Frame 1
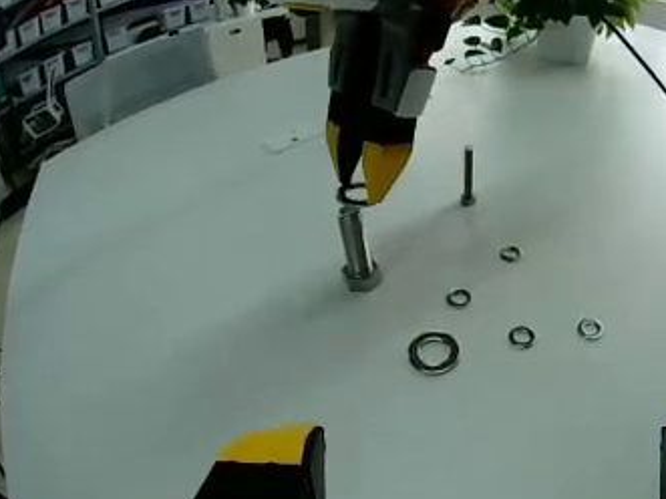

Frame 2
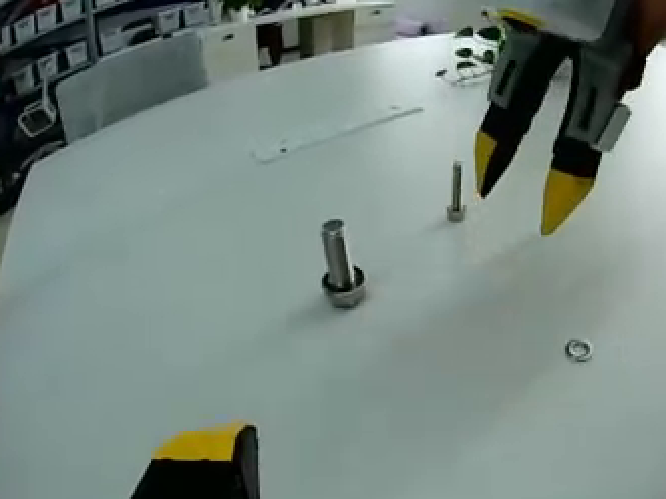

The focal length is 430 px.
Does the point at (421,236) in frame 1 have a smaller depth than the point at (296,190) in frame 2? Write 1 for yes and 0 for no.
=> 1
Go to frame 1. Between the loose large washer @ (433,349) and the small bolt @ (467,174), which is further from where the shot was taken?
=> The small bolt.
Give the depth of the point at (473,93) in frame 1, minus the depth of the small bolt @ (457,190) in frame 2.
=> 11.4 inches.
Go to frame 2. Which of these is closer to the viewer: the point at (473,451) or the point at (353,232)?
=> The point at (473,451).
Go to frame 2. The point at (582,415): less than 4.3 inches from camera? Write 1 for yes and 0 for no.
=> 0
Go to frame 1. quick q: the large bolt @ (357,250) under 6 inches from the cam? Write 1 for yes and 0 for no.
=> 0
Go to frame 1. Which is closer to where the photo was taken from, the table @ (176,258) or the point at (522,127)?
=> The table @ (176,258).
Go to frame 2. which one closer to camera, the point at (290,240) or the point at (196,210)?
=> The point at (290,240).
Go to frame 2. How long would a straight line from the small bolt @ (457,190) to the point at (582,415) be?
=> 9.4 inches.
